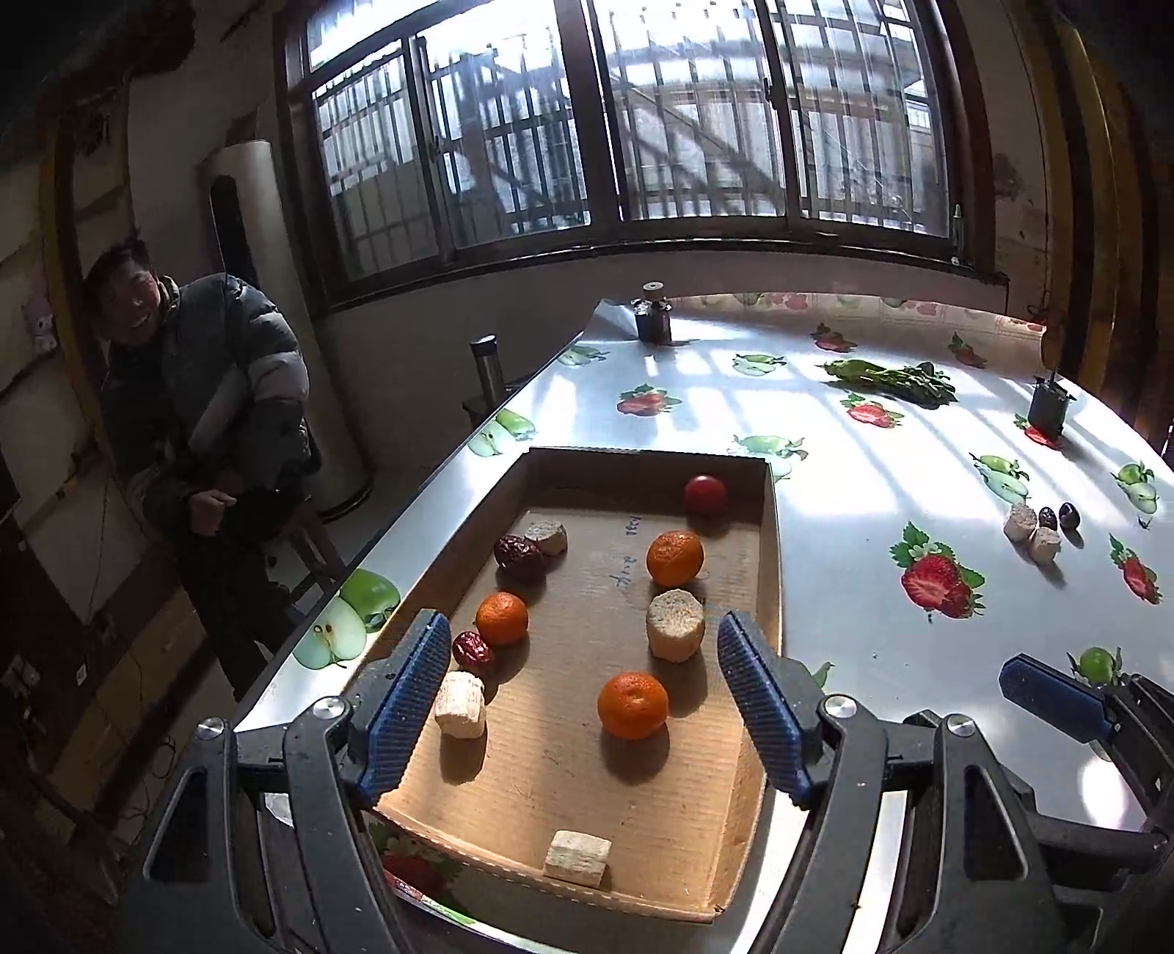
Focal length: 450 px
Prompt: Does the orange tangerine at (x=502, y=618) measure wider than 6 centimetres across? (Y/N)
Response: N.

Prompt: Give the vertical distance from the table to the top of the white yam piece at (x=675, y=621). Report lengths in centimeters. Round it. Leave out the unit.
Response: 3

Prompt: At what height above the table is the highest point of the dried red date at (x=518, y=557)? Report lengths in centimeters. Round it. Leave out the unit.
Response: 3

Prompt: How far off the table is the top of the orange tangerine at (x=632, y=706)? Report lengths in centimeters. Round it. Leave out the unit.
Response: 3

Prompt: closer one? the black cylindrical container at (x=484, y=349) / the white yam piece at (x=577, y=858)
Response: white yam piece

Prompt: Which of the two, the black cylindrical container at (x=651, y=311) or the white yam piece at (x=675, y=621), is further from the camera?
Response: black cylindrical container

